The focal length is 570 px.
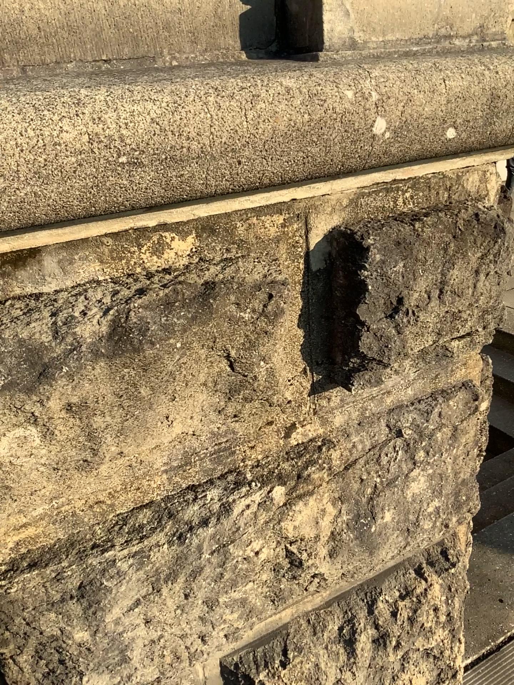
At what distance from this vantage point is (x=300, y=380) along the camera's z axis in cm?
108

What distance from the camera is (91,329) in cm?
72

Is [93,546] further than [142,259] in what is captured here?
Yes

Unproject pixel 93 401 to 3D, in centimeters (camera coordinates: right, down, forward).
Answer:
(-21, 9, 75)

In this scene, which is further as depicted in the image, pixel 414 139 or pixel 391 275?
pixel 391 275

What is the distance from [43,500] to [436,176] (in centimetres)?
89

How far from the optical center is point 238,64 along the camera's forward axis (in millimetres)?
860

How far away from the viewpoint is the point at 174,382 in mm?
825

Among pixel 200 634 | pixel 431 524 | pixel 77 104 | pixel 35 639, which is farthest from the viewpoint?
pixel 431 524

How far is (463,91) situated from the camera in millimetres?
867

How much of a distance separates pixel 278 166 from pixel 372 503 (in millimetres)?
755

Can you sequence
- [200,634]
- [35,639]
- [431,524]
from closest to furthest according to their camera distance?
[35,639]
[200,634]
[431,524]

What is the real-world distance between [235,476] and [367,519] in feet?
1.05

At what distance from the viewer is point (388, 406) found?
1223 mm

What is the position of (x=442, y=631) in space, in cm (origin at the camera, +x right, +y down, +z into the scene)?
(47, 75, 143)

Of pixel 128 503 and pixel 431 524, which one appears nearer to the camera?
pixel 128 503

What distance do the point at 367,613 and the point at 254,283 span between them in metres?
0.94

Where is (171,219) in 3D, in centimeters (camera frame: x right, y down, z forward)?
(-13, -17, 85)

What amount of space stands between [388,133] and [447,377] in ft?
2.11

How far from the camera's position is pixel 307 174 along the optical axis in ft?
2.70

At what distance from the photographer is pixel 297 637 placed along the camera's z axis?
1270 mm

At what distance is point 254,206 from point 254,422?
0.40 m

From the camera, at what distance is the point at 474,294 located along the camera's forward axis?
110 cm
